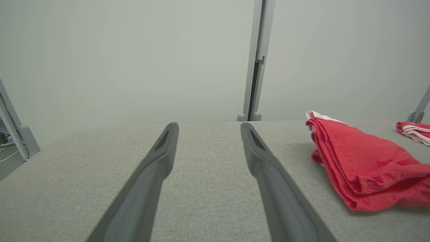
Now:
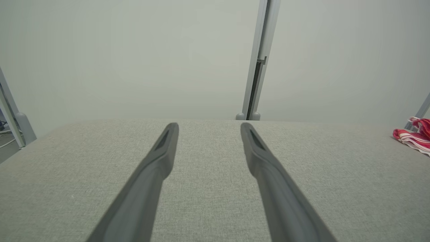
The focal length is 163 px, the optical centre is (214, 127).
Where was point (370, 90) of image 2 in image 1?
[370, 84]
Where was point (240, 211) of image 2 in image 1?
[245, 214]
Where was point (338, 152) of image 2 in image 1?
hidden
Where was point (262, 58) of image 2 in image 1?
[260, 58]
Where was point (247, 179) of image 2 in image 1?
[251, 181]
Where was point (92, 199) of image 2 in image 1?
[97, 208]
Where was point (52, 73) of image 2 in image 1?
[53, 84]
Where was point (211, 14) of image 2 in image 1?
[206, 17]
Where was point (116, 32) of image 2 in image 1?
[114, 41]
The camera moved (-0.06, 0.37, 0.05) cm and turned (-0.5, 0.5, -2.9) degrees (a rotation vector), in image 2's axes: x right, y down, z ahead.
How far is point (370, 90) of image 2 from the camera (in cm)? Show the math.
Same point in image 1: (370, 84)
Lens distortion: too large to triangulate
Depth ≈ 83.8 cm
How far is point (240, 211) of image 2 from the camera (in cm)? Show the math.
Same point in image 1: (245, 214)
Lens distortion: small
Without the rotation = (245, 214) rotated by (0.5, -0.5, 2.9) degrees = (239, 213)
Shift in y = 213 − 211 = 2 px, too small to triangulate
Depth ≈ 21.4 cm
